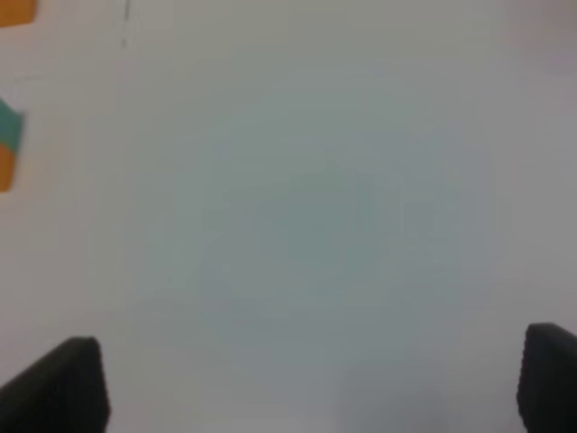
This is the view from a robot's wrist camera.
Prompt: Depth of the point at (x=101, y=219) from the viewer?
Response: 0.460m

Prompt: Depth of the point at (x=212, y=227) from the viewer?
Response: 0.442m

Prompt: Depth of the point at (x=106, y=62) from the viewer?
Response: 0.535m

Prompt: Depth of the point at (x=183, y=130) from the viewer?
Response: 0.489m

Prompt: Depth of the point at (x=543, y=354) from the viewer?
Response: 0.108m

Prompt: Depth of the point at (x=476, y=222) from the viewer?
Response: 0.413m

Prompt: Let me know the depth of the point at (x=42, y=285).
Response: 0.440m

